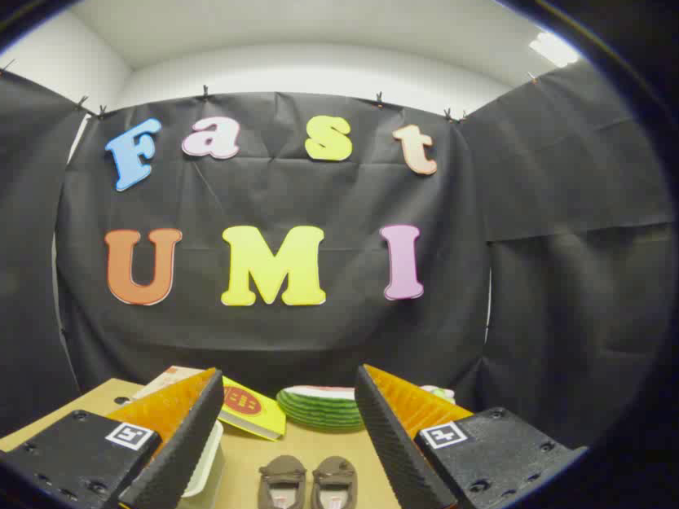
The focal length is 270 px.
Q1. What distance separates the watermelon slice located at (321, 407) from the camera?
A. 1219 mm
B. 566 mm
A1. B

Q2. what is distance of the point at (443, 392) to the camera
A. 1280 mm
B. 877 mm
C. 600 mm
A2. C

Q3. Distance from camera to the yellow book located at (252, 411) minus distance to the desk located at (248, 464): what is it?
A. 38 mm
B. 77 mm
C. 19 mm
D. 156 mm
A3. D

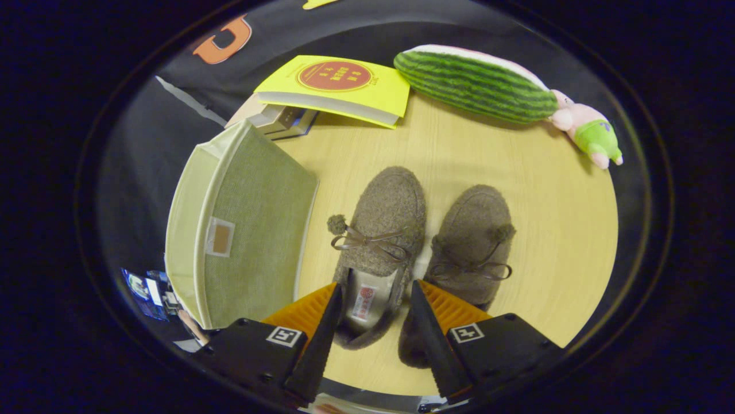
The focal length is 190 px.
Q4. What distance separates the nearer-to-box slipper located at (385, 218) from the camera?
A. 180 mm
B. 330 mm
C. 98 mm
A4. A

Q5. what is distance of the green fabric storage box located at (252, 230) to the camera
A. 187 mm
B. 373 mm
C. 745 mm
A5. A

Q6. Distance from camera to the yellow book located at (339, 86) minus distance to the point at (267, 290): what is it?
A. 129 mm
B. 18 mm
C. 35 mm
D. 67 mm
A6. C

